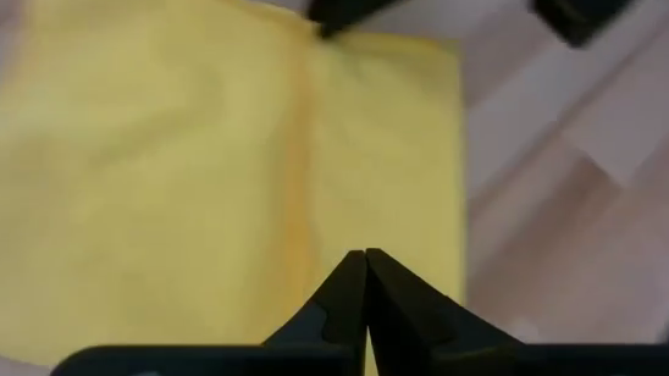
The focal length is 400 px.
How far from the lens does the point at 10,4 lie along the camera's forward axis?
0.195 m

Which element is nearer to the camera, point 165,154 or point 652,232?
point 165,154

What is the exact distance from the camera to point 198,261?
0.160 metres

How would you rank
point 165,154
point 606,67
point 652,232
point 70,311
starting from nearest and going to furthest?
1. point 70,311
2. point 165,154
3. point 652,232
4. point 606,67

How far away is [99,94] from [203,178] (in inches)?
2.60

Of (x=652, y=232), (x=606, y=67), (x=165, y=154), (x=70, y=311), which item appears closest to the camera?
(x=70, y=311)

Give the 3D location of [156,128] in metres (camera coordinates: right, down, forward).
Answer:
(-0.082, -0.027, 0.181)

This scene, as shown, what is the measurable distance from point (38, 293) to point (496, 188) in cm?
20.5

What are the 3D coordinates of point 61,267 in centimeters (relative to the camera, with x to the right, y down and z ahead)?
(-10.7, 3.1, 15.0)

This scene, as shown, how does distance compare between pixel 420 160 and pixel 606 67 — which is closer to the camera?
pixel 420 160

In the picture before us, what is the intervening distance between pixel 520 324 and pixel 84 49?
0.243 meters

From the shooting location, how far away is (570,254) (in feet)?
0.632

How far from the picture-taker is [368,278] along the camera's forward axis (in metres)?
0.085

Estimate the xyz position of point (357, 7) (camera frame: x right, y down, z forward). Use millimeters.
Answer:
(11, -85, 189)

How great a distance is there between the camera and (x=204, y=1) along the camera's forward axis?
21.8 centimetres

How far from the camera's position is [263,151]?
186mm

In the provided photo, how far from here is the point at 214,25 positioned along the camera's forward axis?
212 millimetres

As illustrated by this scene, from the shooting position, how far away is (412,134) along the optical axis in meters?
0.205

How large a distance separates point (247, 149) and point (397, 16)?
0.414 ft

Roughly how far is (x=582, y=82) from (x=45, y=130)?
0.953ft

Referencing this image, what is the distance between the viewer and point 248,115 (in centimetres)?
19.3

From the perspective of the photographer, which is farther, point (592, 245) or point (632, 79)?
point (632, 79)

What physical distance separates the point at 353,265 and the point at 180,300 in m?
0.093
